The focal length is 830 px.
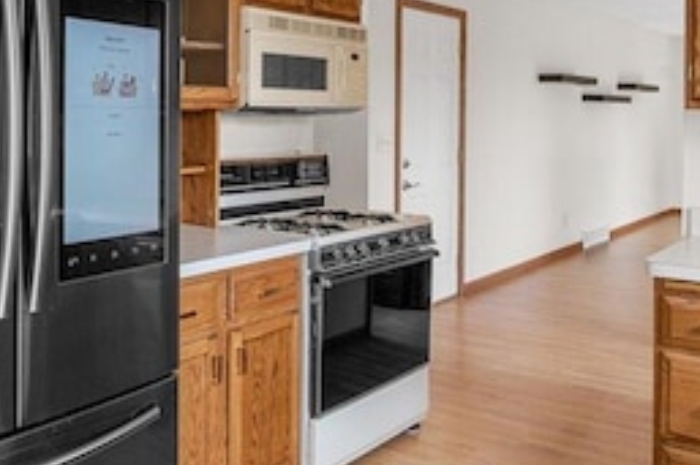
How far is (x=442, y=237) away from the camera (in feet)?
19.4

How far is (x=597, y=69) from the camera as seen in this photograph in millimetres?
8284

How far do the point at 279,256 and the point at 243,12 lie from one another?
942mm

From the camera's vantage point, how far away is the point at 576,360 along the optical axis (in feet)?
15.4

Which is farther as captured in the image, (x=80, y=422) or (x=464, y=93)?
(x=464, y=93)

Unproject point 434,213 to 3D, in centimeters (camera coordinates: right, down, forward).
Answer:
(58, -15, 578)

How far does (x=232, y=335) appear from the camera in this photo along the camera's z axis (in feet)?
8.93

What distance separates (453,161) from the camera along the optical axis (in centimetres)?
595

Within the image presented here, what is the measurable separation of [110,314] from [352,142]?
248 centimetres

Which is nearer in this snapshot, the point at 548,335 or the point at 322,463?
the point at 322,463

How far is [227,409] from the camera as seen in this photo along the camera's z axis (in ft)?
9.05

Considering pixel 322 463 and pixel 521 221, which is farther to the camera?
pixel 521 221

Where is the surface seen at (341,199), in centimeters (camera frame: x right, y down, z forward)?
(-4, -18, 435)

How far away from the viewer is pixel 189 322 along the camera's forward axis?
2537 mm

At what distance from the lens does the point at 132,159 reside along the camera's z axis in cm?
196

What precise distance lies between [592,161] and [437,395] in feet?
15.6

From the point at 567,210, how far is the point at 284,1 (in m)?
5.08

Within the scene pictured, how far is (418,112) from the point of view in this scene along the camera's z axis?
5.54 metres

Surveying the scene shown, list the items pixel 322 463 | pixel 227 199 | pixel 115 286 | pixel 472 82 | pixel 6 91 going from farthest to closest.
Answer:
pixel 472 82
pixel 227 199
pixel 322 463
pixel 115 286
pixel 6 91

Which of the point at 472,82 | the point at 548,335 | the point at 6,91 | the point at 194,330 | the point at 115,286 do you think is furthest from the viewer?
the point at 472,82

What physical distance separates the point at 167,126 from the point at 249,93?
3.55 ft

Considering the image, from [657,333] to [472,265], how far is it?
11.9ft

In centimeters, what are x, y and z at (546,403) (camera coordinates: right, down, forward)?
(91, 77, 404)
